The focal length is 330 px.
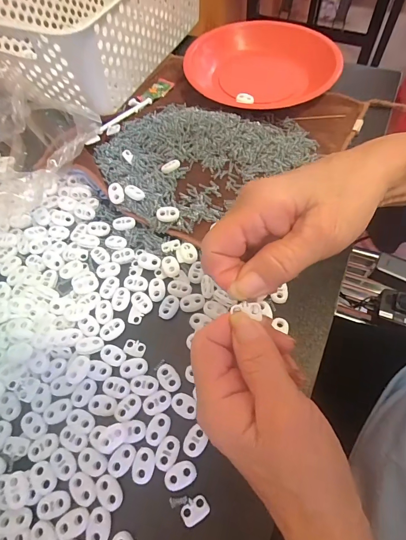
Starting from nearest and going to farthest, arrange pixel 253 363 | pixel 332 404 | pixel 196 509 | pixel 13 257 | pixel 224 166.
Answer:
pixel 253 363 → pixel 196 509 → pixel 13 257 → pixel 224 166 → pixel 332 404

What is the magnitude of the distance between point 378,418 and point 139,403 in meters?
0.257

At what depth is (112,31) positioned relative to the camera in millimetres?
367

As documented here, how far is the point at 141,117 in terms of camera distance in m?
0.416

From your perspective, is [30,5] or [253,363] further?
[30,5]

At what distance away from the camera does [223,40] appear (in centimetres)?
46.9

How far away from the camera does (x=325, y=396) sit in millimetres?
489

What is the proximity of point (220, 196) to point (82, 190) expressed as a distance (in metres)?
0.150

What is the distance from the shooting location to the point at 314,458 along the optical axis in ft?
0.477

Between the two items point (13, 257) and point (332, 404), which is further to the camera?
point (332, 404)

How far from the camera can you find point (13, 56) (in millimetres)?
393

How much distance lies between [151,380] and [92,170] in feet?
0.751

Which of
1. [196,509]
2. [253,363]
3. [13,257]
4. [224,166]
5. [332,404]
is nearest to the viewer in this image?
[253,363]

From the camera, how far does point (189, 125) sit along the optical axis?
1.285 ft

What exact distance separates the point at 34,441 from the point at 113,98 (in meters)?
0.401

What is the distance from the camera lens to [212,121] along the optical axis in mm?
383

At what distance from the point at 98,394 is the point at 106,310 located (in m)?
0.072

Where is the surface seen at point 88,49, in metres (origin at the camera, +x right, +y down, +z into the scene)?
(-0.124, -0.241, 0.359)

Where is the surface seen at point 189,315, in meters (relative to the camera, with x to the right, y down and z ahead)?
(-0.012, 0.040, 0.292)

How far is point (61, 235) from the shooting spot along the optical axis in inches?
13.50

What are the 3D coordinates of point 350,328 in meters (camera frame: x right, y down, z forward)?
(0.227, 0.091, 0.507)

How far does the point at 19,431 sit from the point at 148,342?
117mm

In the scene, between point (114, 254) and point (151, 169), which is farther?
point (151, 169)
